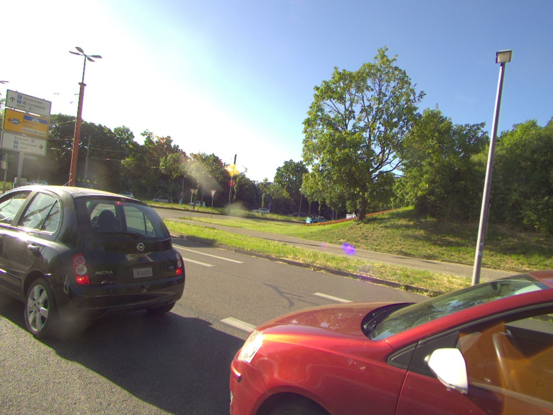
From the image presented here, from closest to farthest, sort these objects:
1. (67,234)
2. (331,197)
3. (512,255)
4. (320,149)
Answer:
(67,234) → (512,255) → (320,149) → (331,197)

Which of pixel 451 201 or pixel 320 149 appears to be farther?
pixel 320 149

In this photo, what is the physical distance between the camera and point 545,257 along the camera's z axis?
14751mm

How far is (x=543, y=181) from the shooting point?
17.9 meters

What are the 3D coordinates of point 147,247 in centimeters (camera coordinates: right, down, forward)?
(-151, 45, 398)

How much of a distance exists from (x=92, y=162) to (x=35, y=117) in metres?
46.2

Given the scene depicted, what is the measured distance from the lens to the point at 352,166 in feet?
71.6

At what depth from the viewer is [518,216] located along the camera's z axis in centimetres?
1762

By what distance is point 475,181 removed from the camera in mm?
20274

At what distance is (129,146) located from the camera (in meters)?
78.2

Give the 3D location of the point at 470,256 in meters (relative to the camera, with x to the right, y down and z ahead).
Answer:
(8.89, 2.17, 15.62)

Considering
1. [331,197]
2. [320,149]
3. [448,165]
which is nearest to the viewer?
[448,165]

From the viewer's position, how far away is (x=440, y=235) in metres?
18.7

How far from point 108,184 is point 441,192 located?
216 ft

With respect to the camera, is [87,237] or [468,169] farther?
[468,169]

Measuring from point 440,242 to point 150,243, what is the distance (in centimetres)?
1721

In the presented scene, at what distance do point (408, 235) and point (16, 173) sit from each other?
2786 inches

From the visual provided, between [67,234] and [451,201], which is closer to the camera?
[67,234]

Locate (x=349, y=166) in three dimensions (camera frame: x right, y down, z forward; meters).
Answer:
(4.54, -2.43, 21.12)

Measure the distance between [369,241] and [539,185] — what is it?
30.3 ft

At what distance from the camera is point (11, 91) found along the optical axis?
64.4 feet

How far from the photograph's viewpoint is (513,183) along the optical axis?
745 inches

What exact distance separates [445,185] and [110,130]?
232 ft
